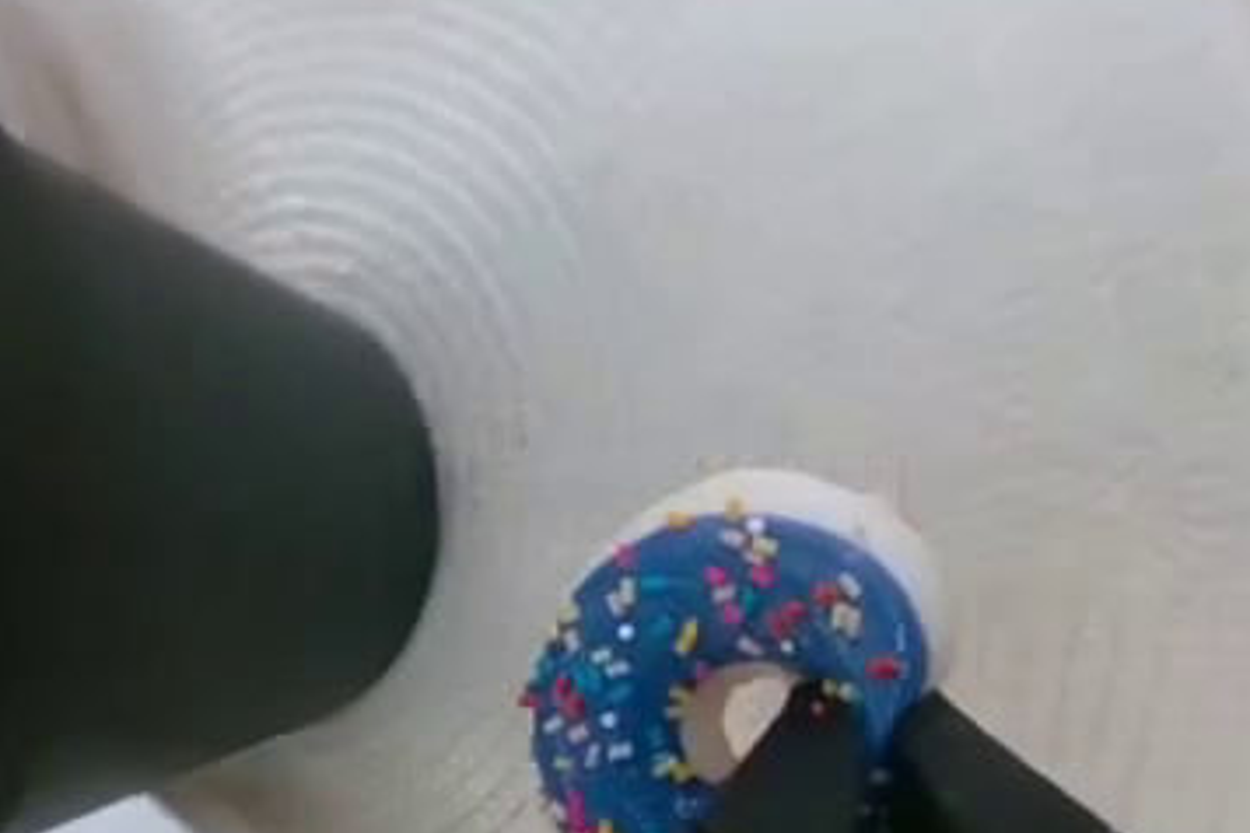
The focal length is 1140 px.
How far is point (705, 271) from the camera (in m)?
0.181
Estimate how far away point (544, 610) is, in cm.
19.5
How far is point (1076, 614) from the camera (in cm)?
15.6
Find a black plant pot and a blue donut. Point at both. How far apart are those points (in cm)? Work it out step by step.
Black plant pot: pixel (166, 509), depth ~ 14.5 cm
Blue donut: pixel (740, 586), depth ~ 10.7 cm
Offset in the image plane ~ 7.5 cm
Depth offset = 14.5 - 10.7 = 3.8 cm
Straight-line distance = sqrt(offset in the image plane**2 + depth offset**2) = sqrt(7.5**2 + 3.8**2) = 8.4 cm
